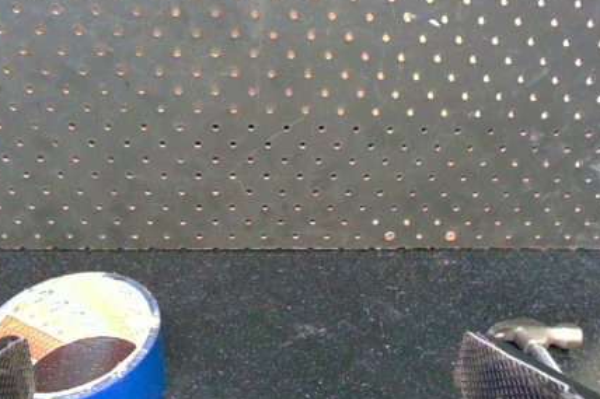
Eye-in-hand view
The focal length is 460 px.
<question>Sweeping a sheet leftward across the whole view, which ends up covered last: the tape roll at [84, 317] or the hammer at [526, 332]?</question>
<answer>The tape roll</answer>
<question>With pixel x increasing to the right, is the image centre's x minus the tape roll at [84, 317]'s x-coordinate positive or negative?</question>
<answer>Positive</answer>
